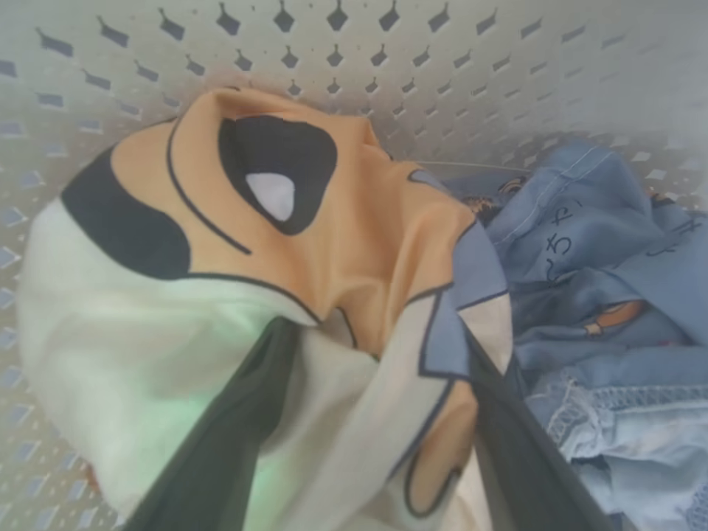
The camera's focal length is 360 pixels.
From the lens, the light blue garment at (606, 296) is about 5.1 in away.
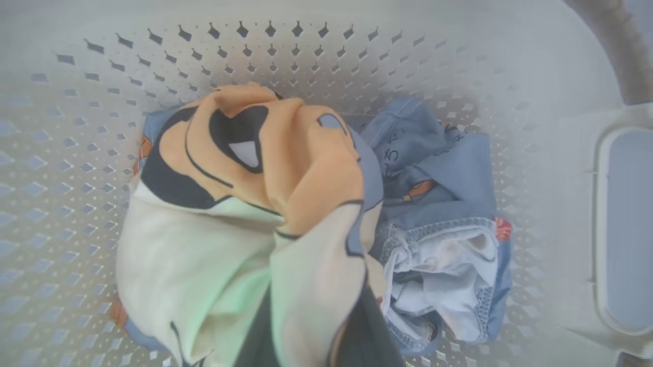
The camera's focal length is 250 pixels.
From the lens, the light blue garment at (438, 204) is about 6.0 in away.
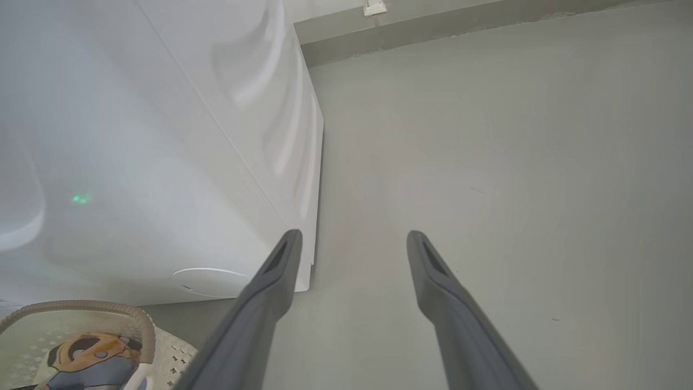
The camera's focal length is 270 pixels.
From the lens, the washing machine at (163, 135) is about 6.6 in away.
